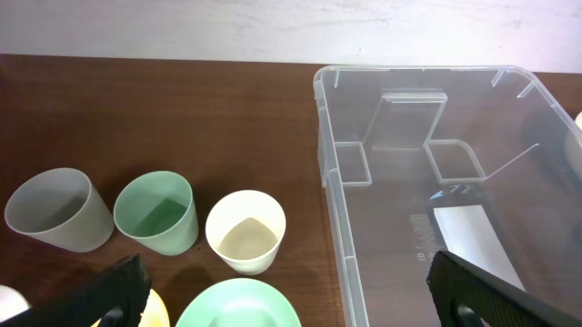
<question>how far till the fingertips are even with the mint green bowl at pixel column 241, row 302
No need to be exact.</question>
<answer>15cm</answer>
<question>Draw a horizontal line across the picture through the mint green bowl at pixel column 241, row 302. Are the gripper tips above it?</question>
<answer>Yes</answer>
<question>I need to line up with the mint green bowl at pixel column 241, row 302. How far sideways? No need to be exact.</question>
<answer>Left by 5cm</answer>
